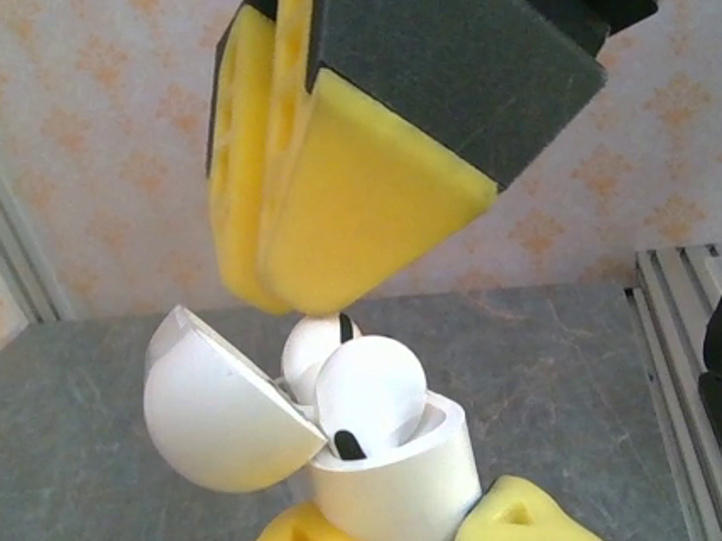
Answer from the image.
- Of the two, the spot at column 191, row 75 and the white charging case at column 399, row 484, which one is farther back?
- The spot at column 191, row 75 lies farther out.
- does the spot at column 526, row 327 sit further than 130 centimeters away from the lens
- nope
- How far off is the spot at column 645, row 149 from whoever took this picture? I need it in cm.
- Looks like 64.5 centimeters.
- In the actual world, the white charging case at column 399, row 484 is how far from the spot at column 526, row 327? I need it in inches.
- 22.4 inches
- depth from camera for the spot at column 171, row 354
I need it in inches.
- Maybe 3.0 inches.
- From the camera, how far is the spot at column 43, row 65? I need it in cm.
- Around 72.3 centimeters.
